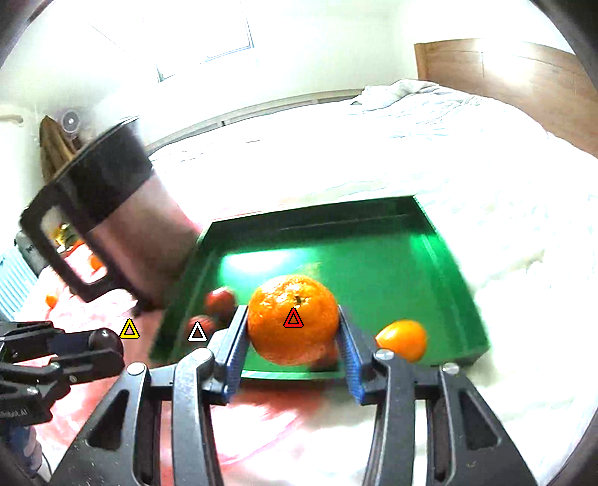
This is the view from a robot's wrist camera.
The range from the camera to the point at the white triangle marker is 20 centimeters.
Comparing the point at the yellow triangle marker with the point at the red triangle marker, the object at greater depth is the point at the yellow triangle marker.
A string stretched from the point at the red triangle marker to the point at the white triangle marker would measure 15 centimeters.
